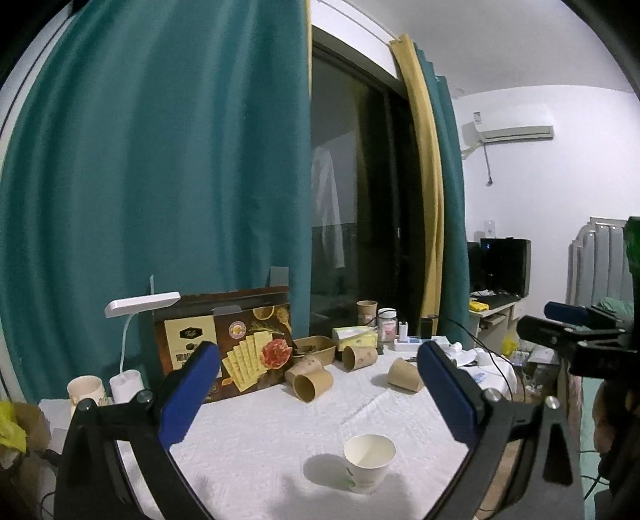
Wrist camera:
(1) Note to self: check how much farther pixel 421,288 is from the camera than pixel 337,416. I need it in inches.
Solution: by 29.4 inches
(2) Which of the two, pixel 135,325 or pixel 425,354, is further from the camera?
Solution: That's pixel 135,325.
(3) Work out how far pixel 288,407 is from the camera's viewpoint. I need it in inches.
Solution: Roughly 19.2 inches.
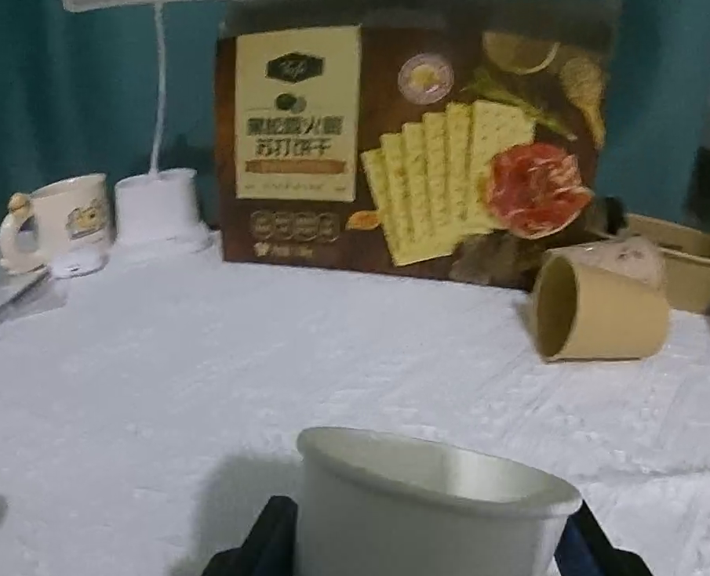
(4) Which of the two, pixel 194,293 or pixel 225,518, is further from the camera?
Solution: That's pixel 194,293.
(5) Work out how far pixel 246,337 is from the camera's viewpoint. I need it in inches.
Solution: Roughly 12.9 inches.
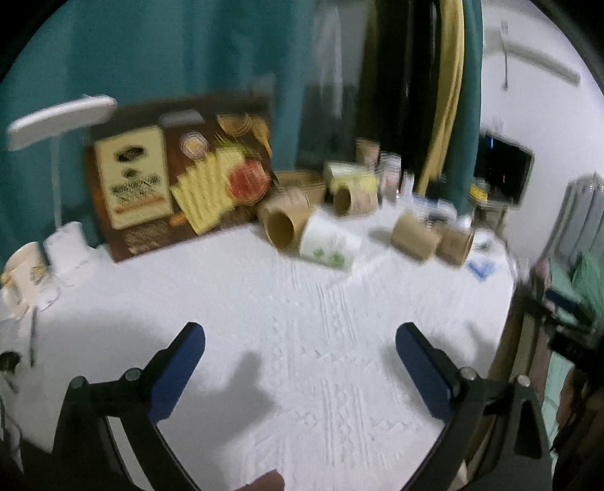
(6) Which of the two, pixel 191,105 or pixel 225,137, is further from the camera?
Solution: That's pixel 225,137.
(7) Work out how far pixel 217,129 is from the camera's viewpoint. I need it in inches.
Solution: Roughly 12.4 inches.
